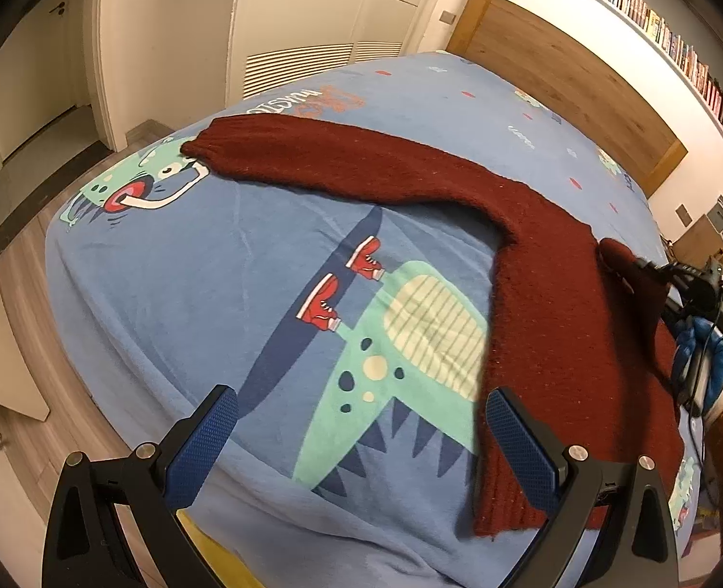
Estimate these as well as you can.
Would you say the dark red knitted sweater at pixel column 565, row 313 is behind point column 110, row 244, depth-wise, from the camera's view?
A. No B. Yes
B.

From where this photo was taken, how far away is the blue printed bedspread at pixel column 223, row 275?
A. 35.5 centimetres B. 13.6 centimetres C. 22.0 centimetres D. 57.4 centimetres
C.

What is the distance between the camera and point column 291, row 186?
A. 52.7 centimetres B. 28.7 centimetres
B.

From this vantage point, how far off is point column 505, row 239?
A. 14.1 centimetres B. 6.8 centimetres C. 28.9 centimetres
C.

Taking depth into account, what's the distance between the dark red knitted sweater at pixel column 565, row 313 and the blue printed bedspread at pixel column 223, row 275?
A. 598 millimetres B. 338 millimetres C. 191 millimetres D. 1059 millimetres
B.

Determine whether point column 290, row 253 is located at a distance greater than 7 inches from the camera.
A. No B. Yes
B.

